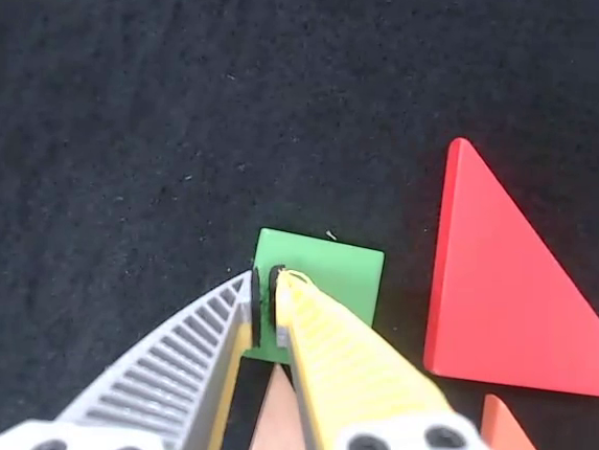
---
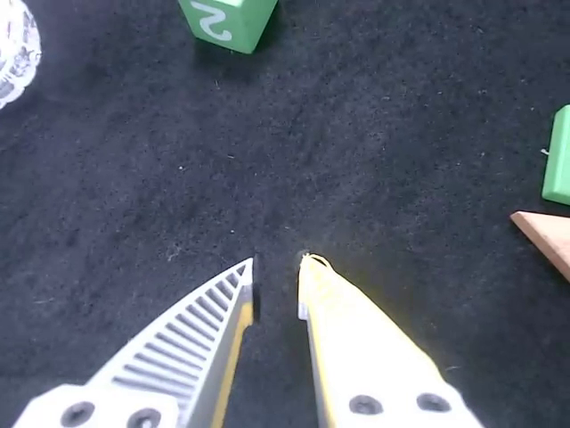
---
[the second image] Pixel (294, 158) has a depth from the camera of 155 millimeters.
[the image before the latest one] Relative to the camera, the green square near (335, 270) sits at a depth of 128 millimeters.
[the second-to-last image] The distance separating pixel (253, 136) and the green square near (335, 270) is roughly 45 millimeters.
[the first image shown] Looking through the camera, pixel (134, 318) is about 131 millimeters away.
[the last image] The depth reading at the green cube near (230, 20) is 148 millimeters.
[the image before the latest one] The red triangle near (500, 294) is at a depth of 134 millimeters.
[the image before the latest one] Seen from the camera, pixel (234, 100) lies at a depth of 136 millimeters.
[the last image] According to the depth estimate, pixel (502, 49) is 157 millimeters from the camera.
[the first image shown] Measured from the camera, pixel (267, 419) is 129 millimeters away.
